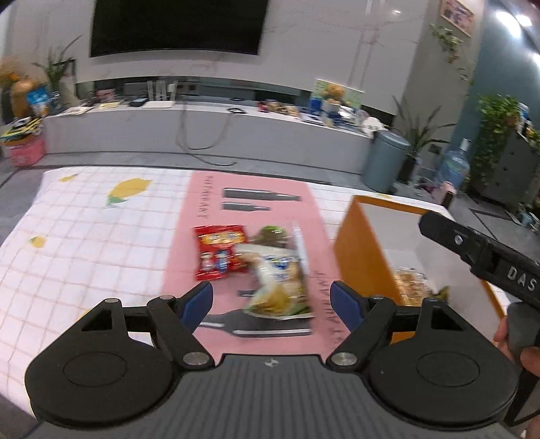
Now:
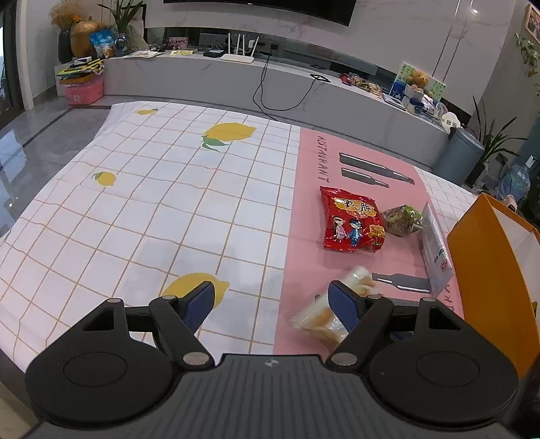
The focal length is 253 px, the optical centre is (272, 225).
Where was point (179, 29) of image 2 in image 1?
[106, 82]
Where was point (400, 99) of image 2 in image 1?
[318, 115]
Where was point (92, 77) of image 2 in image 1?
[31, 137]
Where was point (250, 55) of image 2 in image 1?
[171, 99]
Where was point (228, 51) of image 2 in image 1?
[151, 99]
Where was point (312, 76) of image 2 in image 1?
[229, 110]
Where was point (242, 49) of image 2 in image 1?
[162, 95]
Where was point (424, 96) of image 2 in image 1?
[341, 108]
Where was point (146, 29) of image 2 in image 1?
[77, 85]
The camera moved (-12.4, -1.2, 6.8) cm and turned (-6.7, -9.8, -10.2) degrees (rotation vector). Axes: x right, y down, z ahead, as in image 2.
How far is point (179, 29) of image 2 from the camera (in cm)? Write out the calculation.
Match in image 1: (106, 82)
Lens distortion: too large to triangulate
Depth by eye ~ 130.0 cm
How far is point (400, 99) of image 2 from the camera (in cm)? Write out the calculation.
Match in image 1: (318, 115)
Lens distortion: too large to triangulate
Depth by eye ~ 139.8 cm
